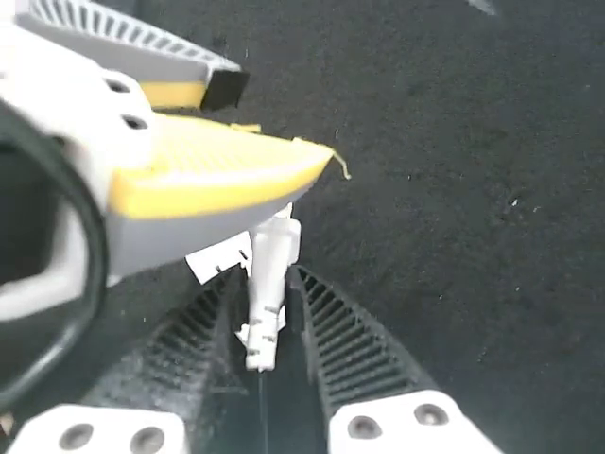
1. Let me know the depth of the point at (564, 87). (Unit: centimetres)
It's 24.4 centimetres away.
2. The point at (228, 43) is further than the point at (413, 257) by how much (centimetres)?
3.9 centimetres.
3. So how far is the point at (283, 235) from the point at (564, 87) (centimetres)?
Around 20.9 centimetres, point to point.
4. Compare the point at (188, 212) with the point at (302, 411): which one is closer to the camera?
The point at (188, 212) is the nearer one.
